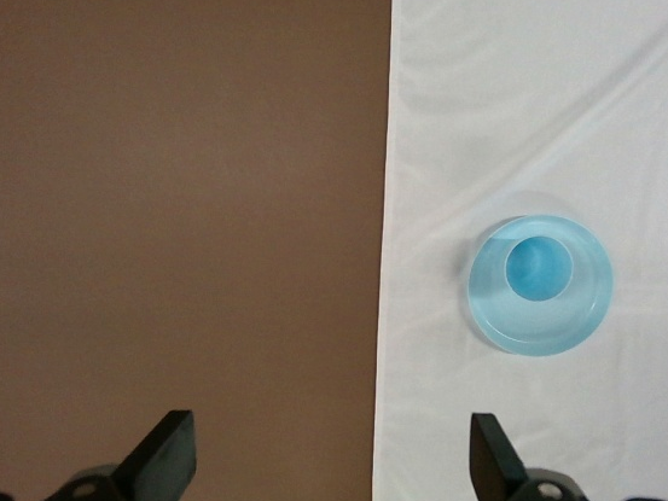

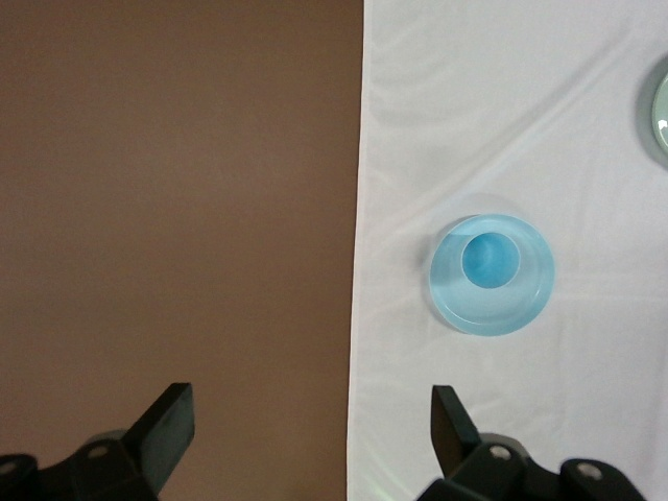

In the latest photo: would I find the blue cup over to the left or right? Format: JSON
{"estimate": "right"}
